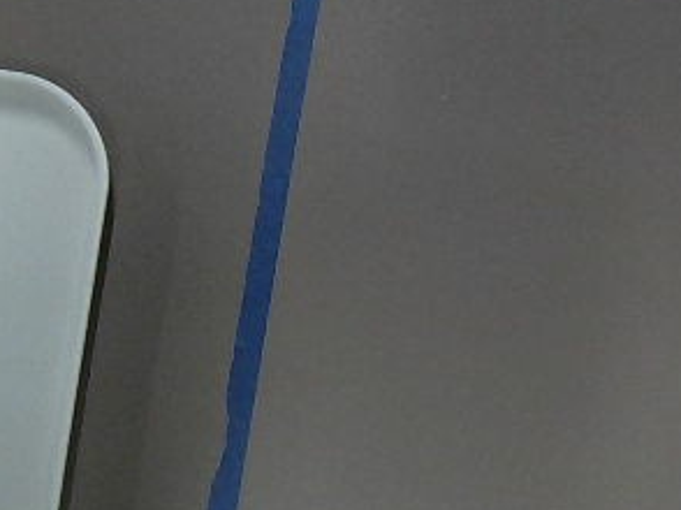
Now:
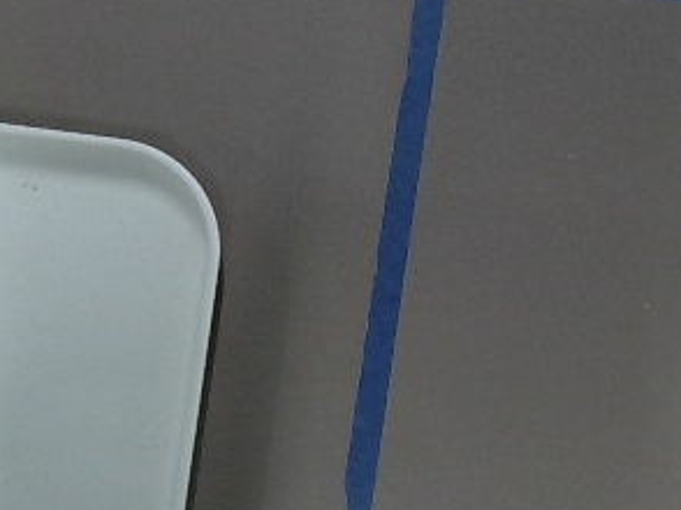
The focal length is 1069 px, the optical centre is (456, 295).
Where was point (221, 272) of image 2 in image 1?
[109, 200]
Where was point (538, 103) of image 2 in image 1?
[414, 48]
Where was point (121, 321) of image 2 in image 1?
[16, 244]
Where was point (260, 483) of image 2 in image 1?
[146, 399]
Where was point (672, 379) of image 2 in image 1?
[535, 308]
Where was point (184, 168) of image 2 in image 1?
[76, 100]
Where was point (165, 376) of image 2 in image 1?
[57, 297]
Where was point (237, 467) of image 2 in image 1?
[124, 383]
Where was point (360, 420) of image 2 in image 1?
[241, 342]
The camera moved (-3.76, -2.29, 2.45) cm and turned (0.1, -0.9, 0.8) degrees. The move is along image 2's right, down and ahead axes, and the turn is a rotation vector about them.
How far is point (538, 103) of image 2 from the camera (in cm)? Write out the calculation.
Same point in image 1: (414, 48)
Lens distortion: small
Corrected for the turn = (414, 48) rotated by (-0.1, 0.9, -0.8) degrees = (427, 51)
Disparity in x = 427 - 538 = -111 px
Pixels from centre = 427 - 456 = -29 px
Depth = (focal length × move right - pixels from centre × move ahead) / disparity = (1069 × (-3.76) - (-29) × 2.45) / (-111) = (-4019.44 - (-71.05)) / (-111) = -3948.39 / (-111) = 35.6 cm
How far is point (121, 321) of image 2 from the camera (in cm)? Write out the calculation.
Same point in image 1: (16, 244)
Lens distortion: small
Corrected for the turn = (16, 244) rotated by (-0.1, 0.9, -0.8) degrees = (35, 252)
Disparity in x = 35 - 121 = -86 px
Pixels from centre = 35 - 456 = -421 px
Depth = (focal length × move right - pixels from centre × move ahead) / disparity = (1069 × (-3.76) - (-421) × 2.45) / (-86) = (-4019.44 - (-1031.45)) / (-86) = -2987.99 / (-86) = 34.7 cm
